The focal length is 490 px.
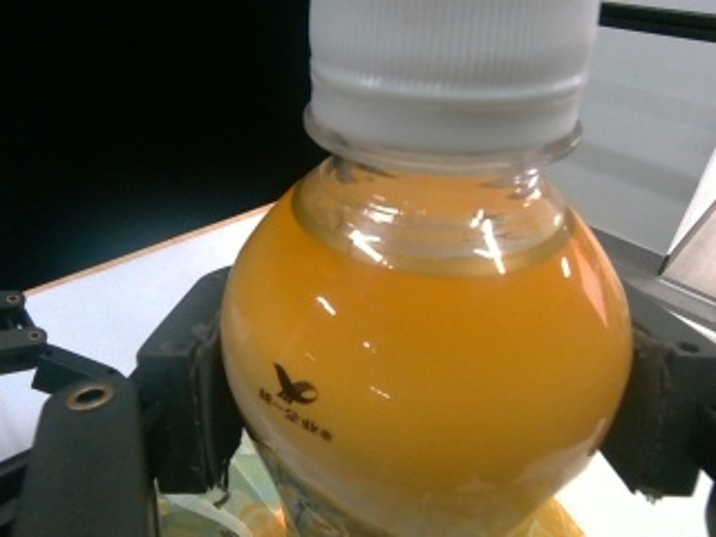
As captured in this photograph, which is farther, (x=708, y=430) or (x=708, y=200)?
(x=708, y=200)

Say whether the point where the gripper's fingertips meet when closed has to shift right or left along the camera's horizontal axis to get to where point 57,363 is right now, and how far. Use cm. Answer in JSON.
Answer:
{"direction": "left", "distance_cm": 14.2}

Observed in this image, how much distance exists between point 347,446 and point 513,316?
0.027m

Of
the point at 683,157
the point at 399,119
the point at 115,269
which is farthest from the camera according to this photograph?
the point at 683,157

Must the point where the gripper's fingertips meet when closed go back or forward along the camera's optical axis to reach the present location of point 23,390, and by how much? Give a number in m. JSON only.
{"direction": "forward", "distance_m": 0.207}

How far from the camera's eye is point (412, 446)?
0.196 ft

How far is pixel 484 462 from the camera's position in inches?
2.38

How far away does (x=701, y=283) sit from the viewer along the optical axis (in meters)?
1.577

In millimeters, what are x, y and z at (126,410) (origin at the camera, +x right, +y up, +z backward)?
(-29, -18, -62)

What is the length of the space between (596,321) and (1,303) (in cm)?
25.2

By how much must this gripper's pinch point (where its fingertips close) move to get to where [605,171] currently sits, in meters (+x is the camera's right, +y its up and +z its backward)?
(0.811, 0.329, -1.489)

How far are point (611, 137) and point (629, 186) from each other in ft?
0.563

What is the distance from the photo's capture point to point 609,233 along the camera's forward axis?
66.14 inches

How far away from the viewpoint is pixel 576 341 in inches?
2.54

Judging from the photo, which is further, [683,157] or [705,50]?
[683,157]

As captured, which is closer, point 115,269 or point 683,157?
point 115,269

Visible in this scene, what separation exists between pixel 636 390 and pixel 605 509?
241 millimetres

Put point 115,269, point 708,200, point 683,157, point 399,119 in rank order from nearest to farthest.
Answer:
point 399,119
point 115,269
point 683,157
point 708,200

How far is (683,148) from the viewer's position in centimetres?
142.5

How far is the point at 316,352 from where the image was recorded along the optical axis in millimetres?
63

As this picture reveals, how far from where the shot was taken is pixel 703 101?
4.406 ft

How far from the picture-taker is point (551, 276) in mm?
65

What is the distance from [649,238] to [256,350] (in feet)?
5.989

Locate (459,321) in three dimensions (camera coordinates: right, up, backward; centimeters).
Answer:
(1.3, -0.7, -6.1)

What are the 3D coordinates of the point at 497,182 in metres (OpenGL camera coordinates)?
(0.018, 0.011, -0.062)

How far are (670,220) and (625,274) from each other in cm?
21.4

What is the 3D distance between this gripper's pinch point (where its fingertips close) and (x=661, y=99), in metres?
1.642
